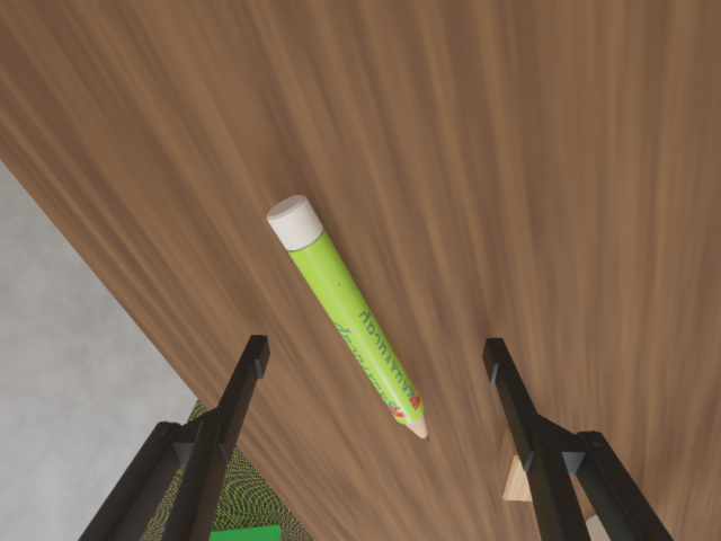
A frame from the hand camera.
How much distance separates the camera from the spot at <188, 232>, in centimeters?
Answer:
The spot at <188, 232> sits about 15.0 centimeters away.
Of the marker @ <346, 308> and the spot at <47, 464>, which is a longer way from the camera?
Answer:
The spot at <47, 464> is further.
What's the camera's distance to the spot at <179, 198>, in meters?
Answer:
Roughly 0.142 meters from the viewpoint.
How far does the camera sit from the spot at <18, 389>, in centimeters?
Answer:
Roughly 44.8 centimeters.
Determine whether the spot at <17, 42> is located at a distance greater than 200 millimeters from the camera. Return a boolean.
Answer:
False
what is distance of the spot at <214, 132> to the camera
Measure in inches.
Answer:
Looks like 5.0 inches.
